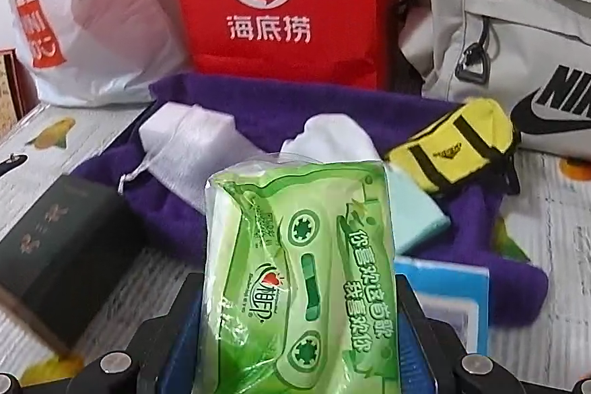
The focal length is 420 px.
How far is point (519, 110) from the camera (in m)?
0.34
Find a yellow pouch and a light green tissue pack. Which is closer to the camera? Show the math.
Yellow pouch: pixel (469, 143), depth ≈ 31.8 cm
Light green tissue pack: pixel (297, 347), depth ≈ 9.4 cm
Comparison: 9.4 < 31.8
Closer: light green tissue pack
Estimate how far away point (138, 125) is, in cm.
40.0
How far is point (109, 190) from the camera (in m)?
0.28
